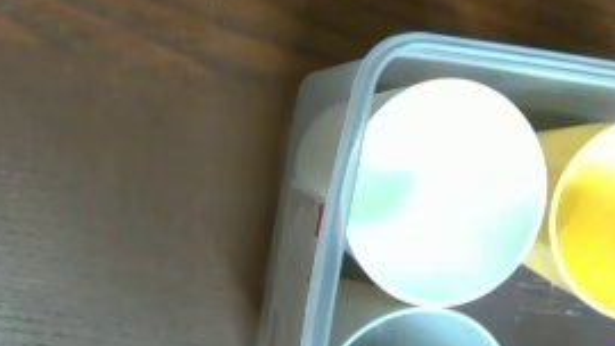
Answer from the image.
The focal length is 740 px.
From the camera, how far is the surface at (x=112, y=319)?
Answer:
The surface at (x=112, y=319) has a depth from the camera of 31.7 centimetres.
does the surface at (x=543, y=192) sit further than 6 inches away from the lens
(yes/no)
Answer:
yes
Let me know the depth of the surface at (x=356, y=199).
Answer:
The camera is separated from the surface at (x=356, y=199) by 24.8 centimetres.
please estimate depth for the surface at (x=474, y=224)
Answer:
From the lens, the surface at (x=474, y=224) is about 27.4 centimetres away.
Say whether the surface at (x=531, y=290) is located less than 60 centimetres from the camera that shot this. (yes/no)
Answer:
yes
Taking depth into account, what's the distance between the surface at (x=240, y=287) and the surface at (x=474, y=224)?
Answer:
The distance from the surface at (x=240, y=287) to the surface at (x=474, y=224) is 11.3 centimetres.
